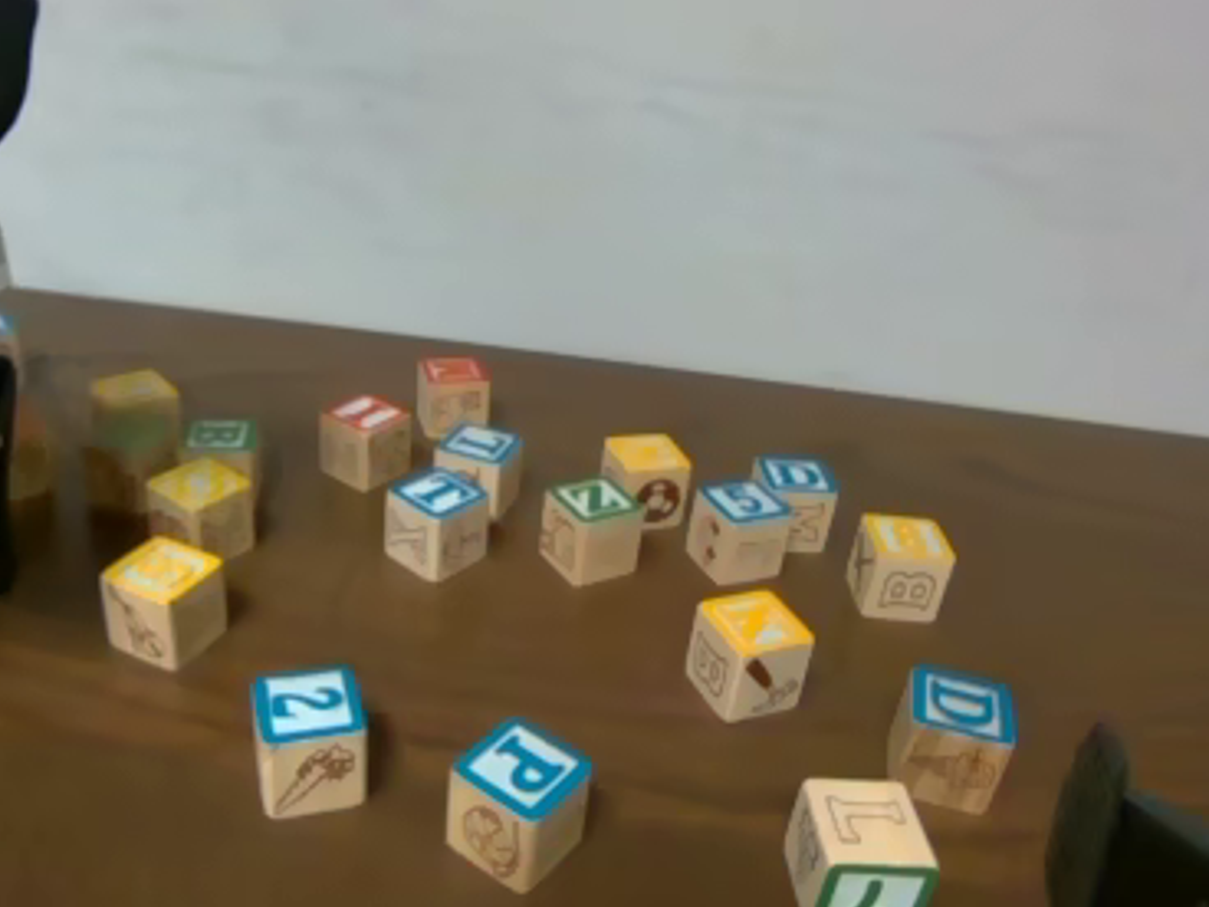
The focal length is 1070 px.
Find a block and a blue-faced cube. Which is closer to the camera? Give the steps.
Block: pixel (524, 777), depth ≈ 29.3 cm
Blue-faced cube: pixel (740, 514), depth ≈ 42.5 cm
Comparison: 29.3 < 42.5
Closer: block
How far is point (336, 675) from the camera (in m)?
0.322
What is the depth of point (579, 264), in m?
0.597
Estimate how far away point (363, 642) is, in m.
0.386
